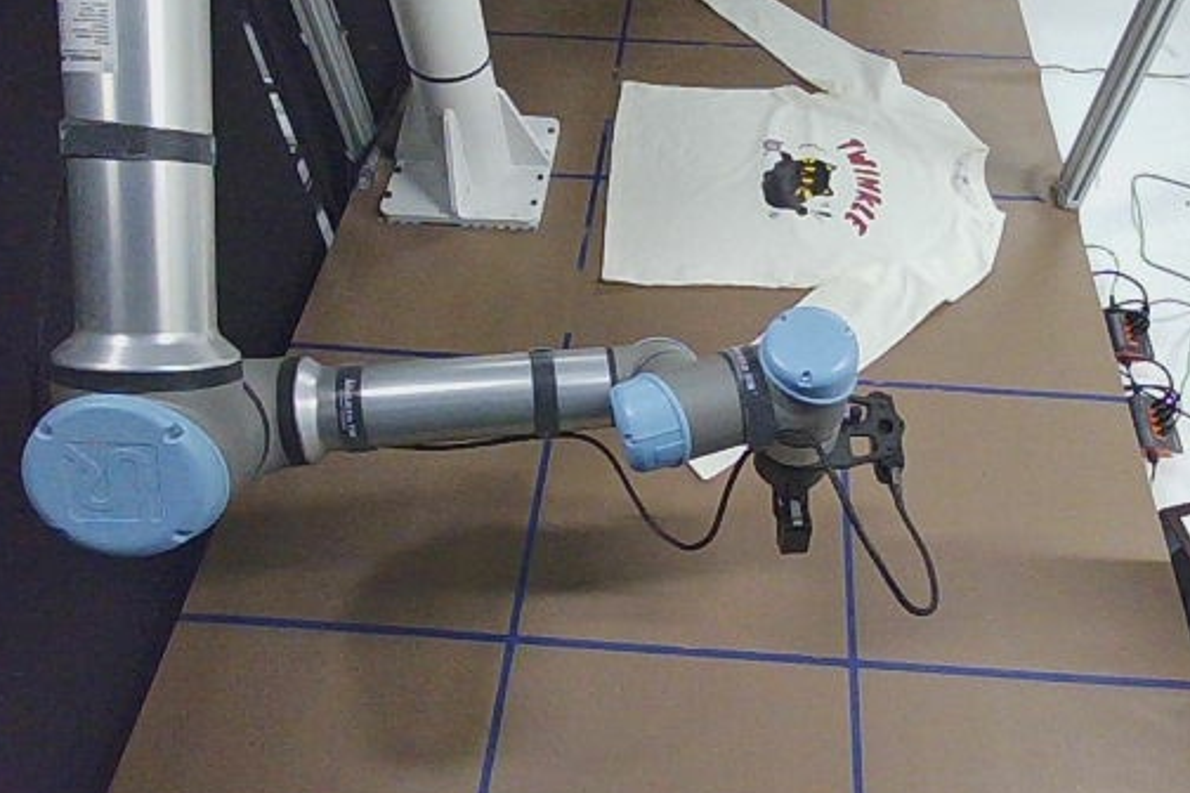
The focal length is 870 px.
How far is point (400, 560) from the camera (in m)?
1.079
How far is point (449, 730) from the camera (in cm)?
96.3
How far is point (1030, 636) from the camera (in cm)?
102.8
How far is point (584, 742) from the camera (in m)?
0.956
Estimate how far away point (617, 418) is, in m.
0.664
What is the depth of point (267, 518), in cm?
111.2
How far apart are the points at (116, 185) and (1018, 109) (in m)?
1.483
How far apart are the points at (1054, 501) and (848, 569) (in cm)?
28.9
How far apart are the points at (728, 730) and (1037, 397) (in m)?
0.634
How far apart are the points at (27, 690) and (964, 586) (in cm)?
101.7
